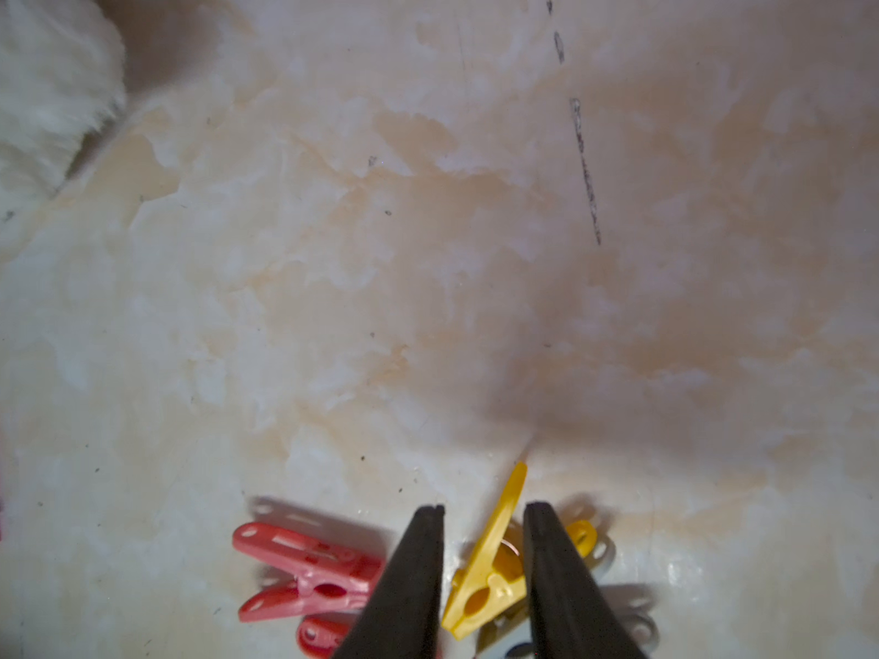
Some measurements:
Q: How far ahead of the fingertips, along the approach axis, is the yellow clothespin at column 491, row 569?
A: Still 11 millimetres.
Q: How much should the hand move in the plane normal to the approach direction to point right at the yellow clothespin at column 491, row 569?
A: Shift 1 millimetre to the left and 29 millimetres down.
